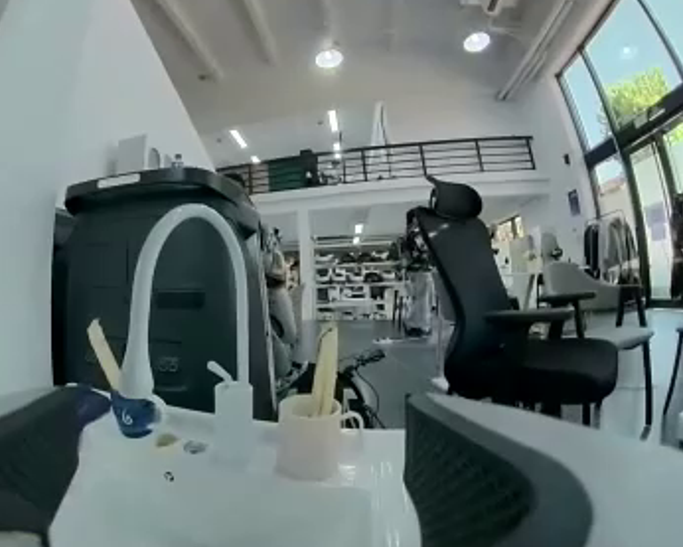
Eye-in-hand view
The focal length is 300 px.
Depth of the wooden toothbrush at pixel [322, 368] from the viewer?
approximately 42.0 cm
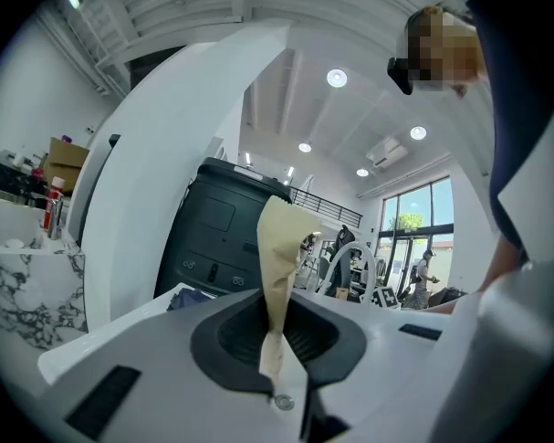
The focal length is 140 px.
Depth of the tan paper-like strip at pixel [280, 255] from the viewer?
approximately 7.4 cm
